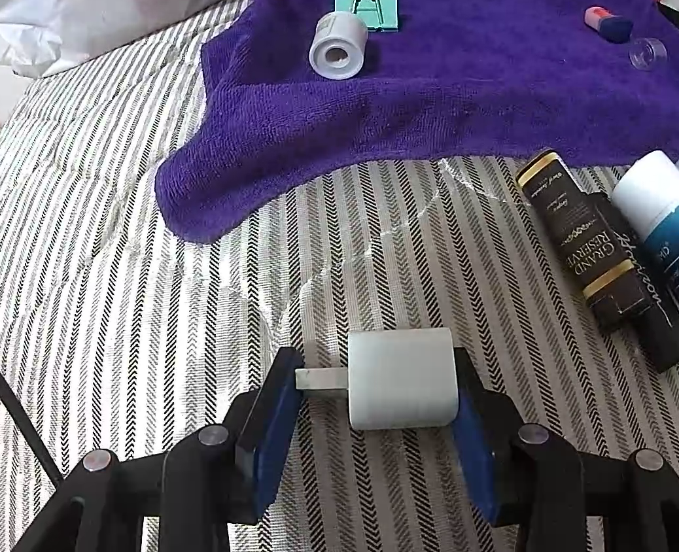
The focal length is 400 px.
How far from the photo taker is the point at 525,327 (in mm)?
129

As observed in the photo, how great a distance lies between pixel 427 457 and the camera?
111mm

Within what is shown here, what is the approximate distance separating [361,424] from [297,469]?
0.03m

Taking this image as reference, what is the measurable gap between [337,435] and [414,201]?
3.70 inches

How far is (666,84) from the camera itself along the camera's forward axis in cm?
19.6

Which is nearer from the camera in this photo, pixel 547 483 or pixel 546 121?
pixel 547 483

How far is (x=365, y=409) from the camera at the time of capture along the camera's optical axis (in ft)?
0.32

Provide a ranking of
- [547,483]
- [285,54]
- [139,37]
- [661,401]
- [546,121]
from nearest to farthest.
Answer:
1. [547,483]
2. [661,401]
3. [546,121]
4. [285,54]
5. [139,37]

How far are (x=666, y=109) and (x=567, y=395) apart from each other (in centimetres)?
14.8

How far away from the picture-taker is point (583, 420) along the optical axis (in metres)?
0.11

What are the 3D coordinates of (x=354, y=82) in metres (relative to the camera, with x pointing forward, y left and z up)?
(0.138, -0.005, 0.073)

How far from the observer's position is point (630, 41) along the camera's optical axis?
0.746 feet

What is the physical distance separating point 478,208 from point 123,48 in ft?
1.01

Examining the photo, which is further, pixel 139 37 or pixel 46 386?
pixel 139 37

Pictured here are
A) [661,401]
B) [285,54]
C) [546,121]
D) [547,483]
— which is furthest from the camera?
[285,54]

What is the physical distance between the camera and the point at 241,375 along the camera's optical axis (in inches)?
5.05

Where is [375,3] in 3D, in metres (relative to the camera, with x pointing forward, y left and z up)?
(0.214, -0.020, 0.175)

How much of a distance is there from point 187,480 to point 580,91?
0.19 m

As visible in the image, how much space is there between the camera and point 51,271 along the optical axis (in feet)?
0.51

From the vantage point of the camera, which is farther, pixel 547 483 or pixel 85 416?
pixel 85 416

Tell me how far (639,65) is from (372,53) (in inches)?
7.96

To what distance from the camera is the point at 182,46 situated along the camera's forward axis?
0.25m

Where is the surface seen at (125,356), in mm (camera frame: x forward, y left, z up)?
(133, 80, -30)
